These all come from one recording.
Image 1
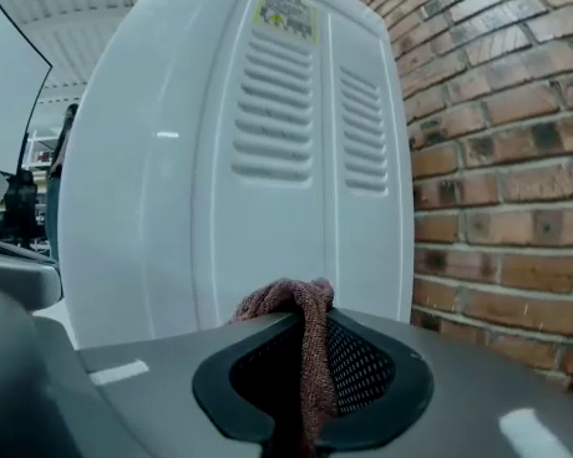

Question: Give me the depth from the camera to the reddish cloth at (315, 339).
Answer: Around 9.4 cm.

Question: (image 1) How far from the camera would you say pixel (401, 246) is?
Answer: It's roughly 16.3 cm from the lens.

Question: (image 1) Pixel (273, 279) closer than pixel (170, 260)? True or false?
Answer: False.

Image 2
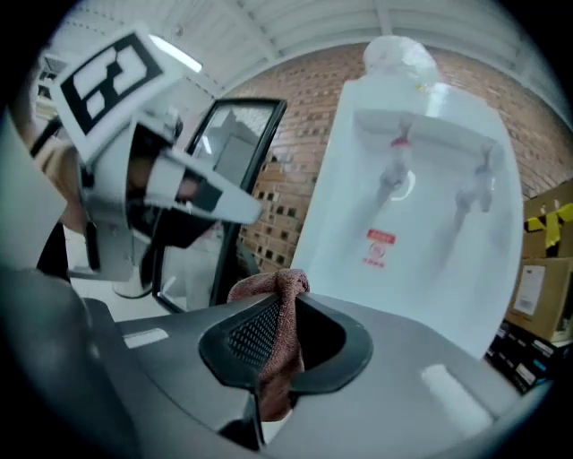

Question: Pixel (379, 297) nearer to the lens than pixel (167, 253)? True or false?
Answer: True.

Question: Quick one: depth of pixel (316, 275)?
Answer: Pixel (316, 275) sits about 16.4 cm away.

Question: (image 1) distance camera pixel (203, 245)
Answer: Maybe 9.7 cm.

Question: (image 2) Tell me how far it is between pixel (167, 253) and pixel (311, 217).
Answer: Just about 78.3 cm.

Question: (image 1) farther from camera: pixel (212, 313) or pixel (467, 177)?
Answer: Pixel (467, 177) is the more distant one.

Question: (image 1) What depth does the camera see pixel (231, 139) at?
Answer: The depth is 10.0 cm.

